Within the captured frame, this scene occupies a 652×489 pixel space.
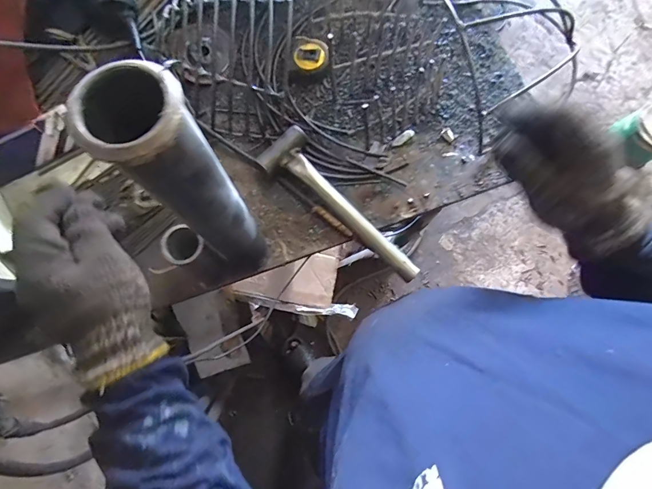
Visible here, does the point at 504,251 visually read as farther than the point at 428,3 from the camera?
Yes

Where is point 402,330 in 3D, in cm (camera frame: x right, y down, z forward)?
(7.3, 8.2, 34.6)

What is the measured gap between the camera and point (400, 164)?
49.2 cm

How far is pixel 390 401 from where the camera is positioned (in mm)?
262

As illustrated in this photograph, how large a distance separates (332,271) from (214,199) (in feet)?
2.765

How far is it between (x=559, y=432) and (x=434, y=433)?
2.55 inches

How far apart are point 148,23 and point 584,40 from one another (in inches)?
70.75

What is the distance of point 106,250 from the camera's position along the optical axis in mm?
284

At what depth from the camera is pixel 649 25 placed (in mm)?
1585

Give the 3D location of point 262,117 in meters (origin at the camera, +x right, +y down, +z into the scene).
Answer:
(-0.088, -0.176, 0.502)

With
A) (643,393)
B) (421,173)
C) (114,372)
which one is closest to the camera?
(643,393)

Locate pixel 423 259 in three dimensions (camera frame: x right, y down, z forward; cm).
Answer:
(37.0, 5.5, 138.0)

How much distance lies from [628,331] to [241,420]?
1267 mm

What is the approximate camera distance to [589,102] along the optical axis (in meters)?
1.534

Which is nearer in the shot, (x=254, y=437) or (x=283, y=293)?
(x=283, y=293)

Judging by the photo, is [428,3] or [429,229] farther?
[429,229]

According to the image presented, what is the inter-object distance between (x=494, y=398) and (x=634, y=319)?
0.115 metres

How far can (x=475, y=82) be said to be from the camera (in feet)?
1.681

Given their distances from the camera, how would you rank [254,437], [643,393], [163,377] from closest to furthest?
[643,393] < [163,377] < [254,437]

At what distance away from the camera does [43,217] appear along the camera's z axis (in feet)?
0.923

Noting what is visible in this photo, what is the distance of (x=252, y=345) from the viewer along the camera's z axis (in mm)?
1201

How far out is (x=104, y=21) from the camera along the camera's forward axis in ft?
1.612

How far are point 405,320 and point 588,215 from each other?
0.617ft
